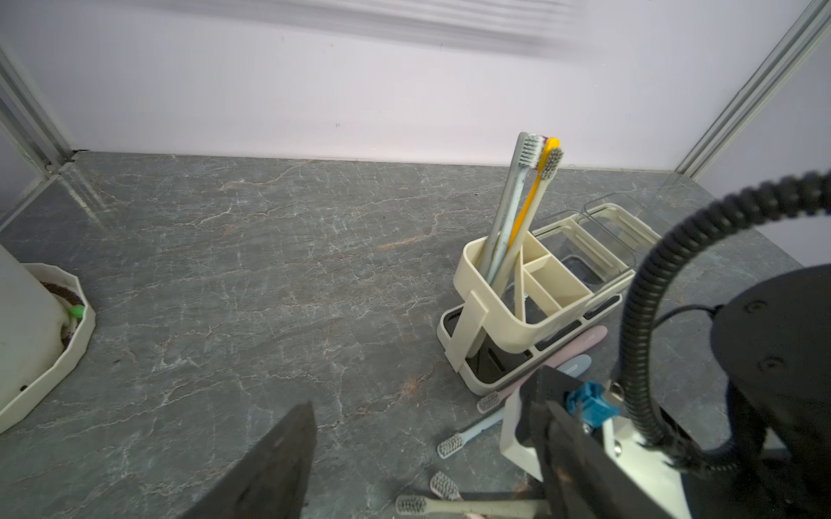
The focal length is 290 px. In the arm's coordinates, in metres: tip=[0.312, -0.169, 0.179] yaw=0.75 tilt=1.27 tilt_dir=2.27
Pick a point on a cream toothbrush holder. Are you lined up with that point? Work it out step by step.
Cream toothbrush holder: at (507, 315)
Going straight down, the gripper lands at: (383, 505)
Gap right in the image ≈ 0.069 m
Gap up in the image ≈ 0.081 m
Image right, in the arm's axes = (cos(yaw), sin(yaw)) = (cos(0.75), sin(0.75)) = (0.732, 0.682)
Image up, in the arm's axes = (-sin(yaw), cos(yaw)) = (-0.682, 0.732)
Move = gap right * image right + gap up * image up = 0.069 * (0.732, 0.682) + 0.081 * (-0.682, 0.732) = (-0.005, 0.106) m
New position = tip + move = (0.312, -0.169) + (-0.005, 0.106) = (0.307, -0.063) m
Length of the move = sqrt((-0.005)^2 + 0.106^2) = 0.106 m
Lined up (within 0.02 m)? 0.106 >= 0.02, so no
